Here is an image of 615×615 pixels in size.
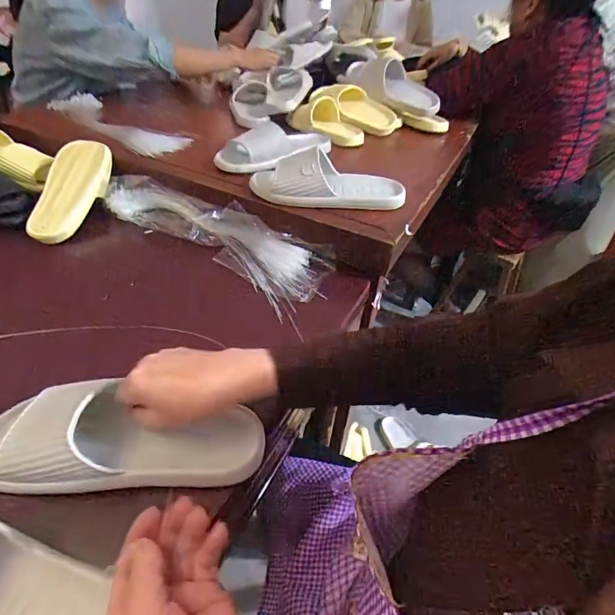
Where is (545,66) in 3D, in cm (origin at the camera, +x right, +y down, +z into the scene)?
(58.5, -59.5, 93.4)

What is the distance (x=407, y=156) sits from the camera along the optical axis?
3.290 ft

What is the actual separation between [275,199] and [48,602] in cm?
54.5

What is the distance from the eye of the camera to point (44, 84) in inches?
40.22

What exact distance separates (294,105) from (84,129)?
0.473 m

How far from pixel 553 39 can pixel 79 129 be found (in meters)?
1.135

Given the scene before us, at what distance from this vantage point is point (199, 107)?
1086 mm

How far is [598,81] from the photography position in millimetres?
1010

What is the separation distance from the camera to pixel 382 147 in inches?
38.31

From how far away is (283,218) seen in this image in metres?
0.625

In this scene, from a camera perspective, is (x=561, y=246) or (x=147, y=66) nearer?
(x=147, y=66)

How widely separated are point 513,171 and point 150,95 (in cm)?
101.3

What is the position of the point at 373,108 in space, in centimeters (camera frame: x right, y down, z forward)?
(16.0, -47.9, 91.3)

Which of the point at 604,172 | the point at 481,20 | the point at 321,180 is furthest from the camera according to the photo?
the point at 481,20

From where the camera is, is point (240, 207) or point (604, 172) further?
point (604, 172)

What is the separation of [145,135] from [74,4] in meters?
0.558

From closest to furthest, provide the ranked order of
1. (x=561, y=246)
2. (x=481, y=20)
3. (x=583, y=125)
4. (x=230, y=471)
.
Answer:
(x=230, y=471) → (x=583, y=125) → (x=561, y=246) → (x=481, y=20)

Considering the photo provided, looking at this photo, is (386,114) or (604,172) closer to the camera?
(386,114)

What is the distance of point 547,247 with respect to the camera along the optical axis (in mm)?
1305

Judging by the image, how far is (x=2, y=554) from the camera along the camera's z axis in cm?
29.3

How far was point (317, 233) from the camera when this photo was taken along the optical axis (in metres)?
0.619

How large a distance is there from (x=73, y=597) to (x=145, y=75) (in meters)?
1.052

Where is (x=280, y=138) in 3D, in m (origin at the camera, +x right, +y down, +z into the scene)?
(-0.056, -0.345, 0.775)
